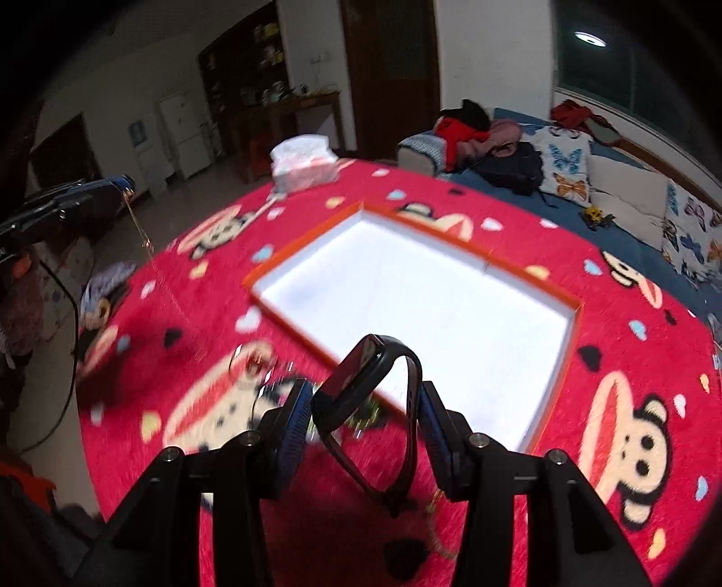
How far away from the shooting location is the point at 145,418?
0.668 feet

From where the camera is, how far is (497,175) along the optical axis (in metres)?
1.113

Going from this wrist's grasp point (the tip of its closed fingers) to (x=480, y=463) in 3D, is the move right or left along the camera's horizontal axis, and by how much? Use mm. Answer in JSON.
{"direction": "right", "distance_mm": 32}

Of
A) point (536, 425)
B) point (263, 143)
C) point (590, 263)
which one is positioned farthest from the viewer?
point (263, 143)

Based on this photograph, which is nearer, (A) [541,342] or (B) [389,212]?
(A) [541,342]

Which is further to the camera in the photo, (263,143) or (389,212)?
(263,143)

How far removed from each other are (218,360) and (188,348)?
0.165 feet

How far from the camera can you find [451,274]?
0.290m

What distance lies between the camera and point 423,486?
0.537 ft

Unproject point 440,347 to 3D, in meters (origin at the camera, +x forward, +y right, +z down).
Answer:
(0.235, 0.068, 0.030)

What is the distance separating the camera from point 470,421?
0.190 metres

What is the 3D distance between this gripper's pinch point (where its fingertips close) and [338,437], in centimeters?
8.8

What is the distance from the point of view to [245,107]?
3.108m

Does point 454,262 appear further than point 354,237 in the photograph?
No

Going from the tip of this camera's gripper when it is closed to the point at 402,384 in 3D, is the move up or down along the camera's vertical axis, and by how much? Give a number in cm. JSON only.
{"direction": "down", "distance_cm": 2.2}

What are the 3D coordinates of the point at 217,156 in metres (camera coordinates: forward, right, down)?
(3.508, -2.318, -2.507)

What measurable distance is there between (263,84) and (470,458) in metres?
3.741

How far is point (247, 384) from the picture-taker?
0.227 metres

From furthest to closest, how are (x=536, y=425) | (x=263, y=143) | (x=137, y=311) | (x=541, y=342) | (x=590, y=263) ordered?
(x=263, y=143)
(x=137, y=311)
(x=590, y=263)
(x=541, y=342)
(x=536, y=425)

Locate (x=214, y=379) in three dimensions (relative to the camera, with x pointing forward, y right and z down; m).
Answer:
(0.233, -0.141, 0.063)

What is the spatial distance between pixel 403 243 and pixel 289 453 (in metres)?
0.292

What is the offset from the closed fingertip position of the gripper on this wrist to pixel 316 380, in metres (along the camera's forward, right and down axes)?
(0.096, -0.039, 0.020)

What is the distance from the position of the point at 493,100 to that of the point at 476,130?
574 mm

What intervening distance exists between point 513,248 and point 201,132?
4.637 meters

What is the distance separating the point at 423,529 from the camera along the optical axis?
0.142 metres

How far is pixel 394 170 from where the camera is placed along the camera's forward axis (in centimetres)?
51.6

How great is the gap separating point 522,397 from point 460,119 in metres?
1.493
